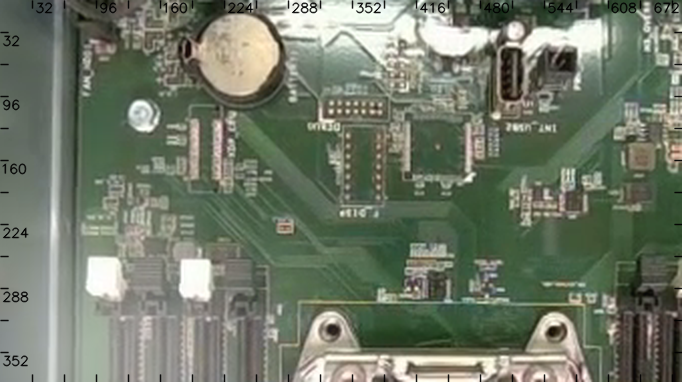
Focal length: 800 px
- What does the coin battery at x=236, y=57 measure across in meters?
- ~0.024 metres.
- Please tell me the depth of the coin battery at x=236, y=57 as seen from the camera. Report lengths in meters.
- ~0.192 metres.
